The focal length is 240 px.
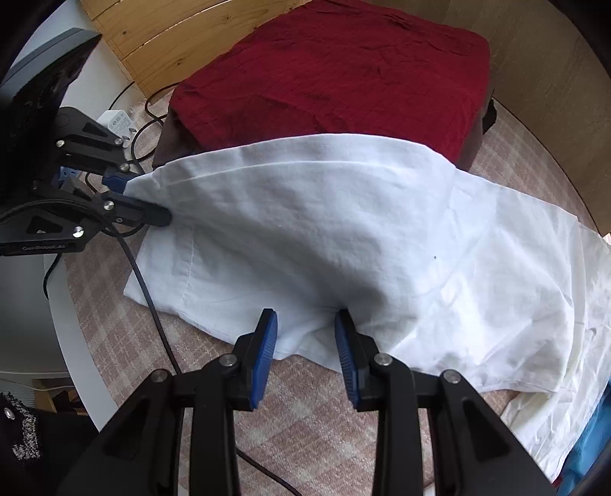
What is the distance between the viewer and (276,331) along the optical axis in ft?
0.375

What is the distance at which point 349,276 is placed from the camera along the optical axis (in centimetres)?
9.7

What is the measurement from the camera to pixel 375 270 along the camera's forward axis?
9.2cm

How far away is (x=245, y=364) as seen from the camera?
0.074 m

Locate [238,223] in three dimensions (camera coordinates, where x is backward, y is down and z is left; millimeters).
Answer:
(-111, -16, 33)

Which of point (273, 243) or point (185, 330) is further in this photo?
point (185, 330)

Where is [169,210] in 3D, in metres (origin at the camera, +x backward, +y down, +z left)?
(-0.131, -0.028, 0.089)

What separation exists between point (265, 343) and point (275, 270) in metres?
0.046

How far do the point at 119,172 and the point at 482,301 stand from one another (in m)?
0.245

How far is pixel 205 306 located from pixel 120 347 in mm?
103

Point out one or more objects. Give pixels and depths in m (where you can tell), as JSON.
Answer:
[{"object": "folded red cloth", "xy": [336, 76]}, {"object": "white garment", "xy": [343, 228], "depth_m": 0.091}]

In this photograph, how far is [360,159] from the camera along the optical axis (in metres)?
0.089

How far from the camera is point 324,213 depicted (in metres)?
0.092

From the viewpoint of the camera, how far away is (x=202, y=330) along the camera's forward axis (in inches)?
5.36

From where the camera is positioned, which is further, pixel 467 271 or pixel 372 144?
pixel 467 271

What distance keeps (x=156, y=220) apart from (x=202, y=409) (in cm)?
12.6

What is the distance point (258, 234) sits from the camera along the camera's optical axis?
0.111 meters
